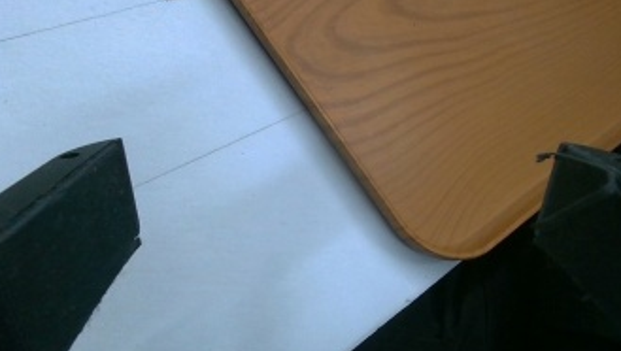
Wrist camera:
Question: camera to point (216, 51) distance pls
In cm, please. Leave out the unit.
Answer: 21.7

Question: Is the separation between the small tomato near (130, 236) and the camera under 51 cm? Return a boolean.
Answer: not in frame

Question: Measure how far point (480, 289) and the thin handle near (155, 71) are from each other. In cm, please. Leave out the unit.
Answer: can't see any thin handle

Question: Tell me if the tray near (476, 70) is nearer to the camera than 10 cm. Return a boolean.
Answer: false

